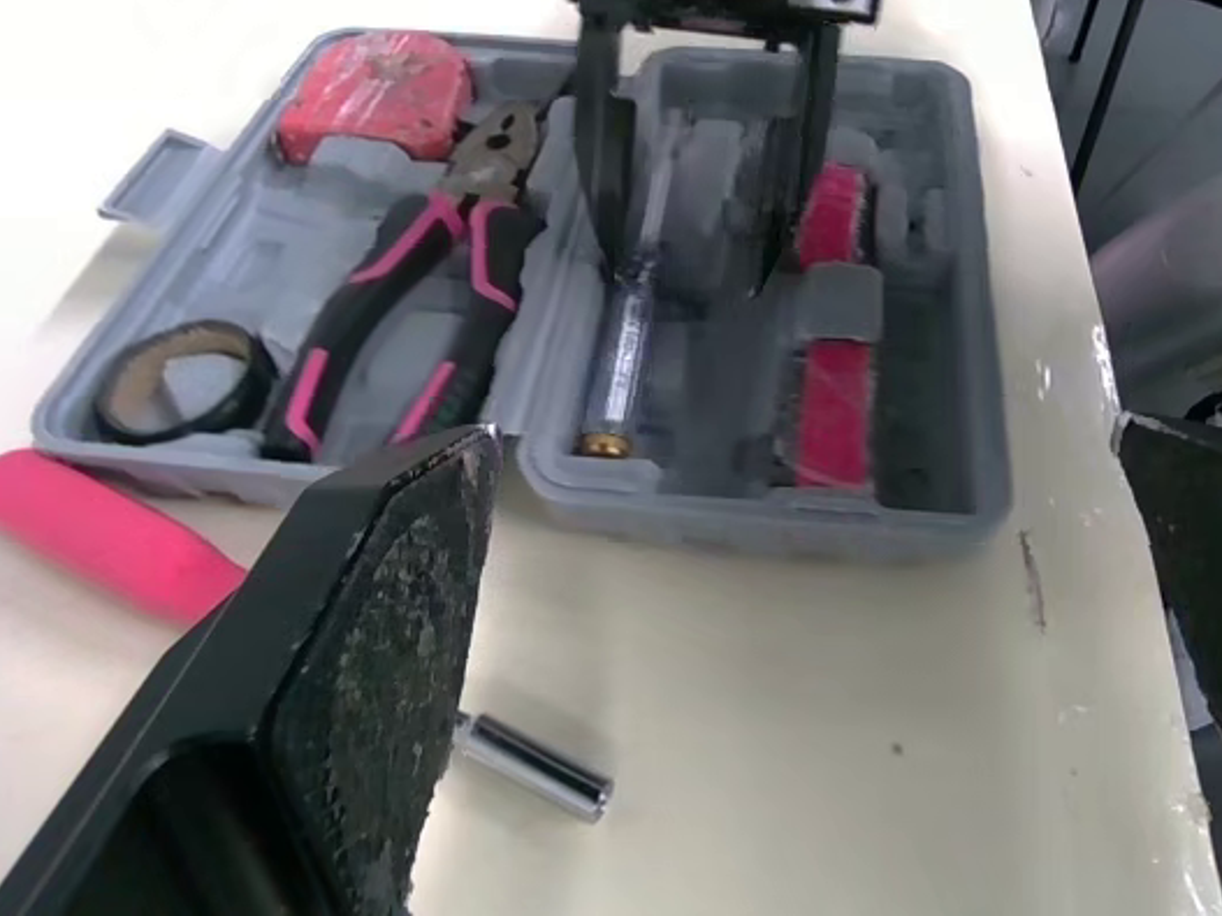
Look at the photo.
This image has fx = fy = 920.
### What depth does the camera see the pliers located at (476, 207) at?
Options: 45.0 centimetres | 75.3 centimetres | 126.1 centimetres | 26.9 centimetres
26.9 centimetres

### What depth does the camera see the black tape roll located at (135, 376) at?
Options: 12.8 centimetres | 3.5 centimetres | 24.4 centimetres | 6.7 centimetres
24.4 centimetres

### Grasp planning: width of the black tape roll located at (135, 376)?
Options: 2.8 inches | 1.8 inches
1.8 inches

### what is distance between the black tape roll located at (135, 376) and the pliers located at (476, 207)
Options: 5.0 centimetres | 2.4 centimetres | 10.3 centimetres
10.3 centimetres

